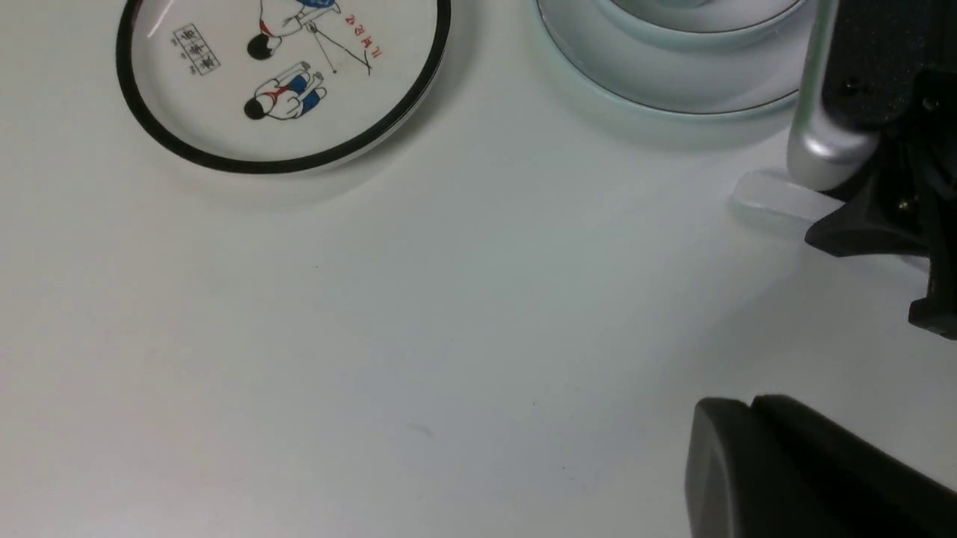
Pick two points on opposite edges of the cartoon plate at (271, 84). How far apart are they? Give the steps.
True size ≈ 16.8 cm
Edge pixels: (121, 87), (429, 87)
Apparent size = 429 − 121 = 308 px
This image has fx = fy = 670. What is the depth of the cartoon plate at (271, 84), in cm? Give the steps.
Depth = focal length × true size / apparent size = 670 × 16.8 / 308 = 36.5 cm
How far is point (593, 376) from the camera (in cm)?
32.6
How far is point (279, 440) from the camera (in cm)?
32.7
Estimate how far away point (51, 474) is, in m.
0.33
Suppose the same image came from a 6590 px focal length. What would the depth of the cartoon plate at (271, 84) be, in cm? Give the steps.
Depth = focal length × true size / apparent size = 6590 × 16.8 / 308 = 359.5 cm
